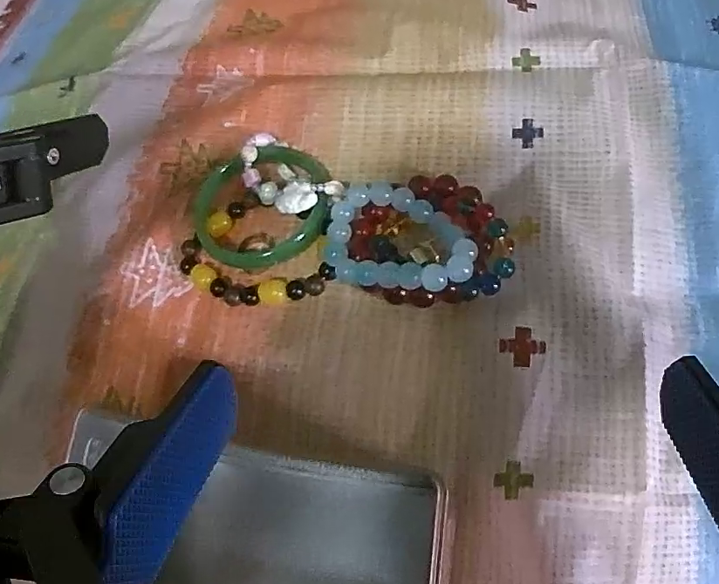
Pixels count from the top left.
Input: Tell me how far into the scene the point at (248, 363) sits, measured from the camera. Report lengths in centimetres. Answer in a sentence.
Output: The point at (248, 363) appears at a camera distance of 25.3 centimetres.
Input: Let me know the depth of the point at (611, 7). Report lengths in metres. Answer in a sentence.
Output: The point at (611, 7) lies at roughly 0.288 metres from the camera.
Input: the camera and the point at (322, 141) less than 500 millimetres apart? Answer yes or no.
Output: Yes
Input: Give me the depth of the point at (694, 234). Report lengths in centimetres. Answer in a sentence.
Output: The camera is separated from the point at (694, 234) by 22.3 centimetres.
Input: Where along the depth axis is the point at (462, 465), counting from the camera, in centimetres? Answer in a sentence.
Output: The z-distance from the camera to the point at (462, 465) is 21.3 centimetres.
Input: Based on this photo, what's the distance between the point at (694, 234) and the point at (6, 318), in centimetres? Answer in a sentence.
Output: Measured in 3D, the distance from the point at (694, 234) to the point at (6, 318) is 39.5 centimetres.
